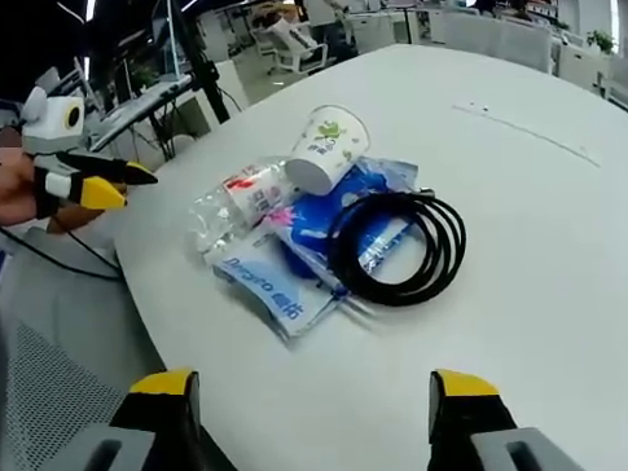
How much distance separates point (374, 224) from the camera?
0.242 metres

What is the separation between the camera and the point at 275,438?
6.06 inches

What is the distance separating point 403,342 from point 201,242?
0.234 meters

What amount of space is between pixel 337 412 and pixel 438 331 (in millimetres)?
94

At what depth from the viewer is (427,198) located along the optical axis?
227 mm

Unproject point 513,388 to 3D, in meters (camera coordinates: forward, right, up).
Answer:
(0.133, 0.144, -0.106)

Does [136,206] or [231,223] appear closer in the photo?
[231,223]

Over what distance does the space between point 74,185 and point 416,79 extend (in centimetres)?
66.7

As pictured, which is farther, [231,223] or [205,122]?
[205,122]

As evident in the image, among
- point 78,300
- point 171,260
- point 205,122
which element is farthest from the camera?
point 205,122

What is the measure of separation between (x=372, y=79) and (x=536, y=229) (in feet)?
1.746

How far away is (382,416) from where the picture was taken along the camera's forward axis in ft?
0.494

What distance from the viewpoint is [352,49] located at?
9.219 feet

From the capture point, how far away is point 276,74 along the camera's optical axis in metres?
3.720

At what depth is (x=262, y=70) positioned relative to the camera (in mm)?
4014

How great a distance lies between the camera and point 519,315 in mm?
167

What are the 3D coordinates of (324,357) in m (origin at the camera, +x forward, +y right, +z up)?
(0.190, 0.008, -0.091)

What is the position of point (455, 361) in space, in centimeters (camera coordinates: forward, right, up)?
(16.2, 10.2, -8.8)

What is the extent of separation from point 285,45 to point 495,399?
277.6 cm

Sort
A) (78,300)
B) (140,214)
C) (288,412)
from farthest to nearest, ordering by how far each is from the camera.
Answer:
(140,214) > (78,300) > (288,412)

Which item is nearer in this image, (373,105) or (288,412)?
(288,412)

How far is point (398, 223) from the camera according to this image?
24.3 cm

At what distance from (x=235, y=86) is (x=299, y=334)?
204.8cm
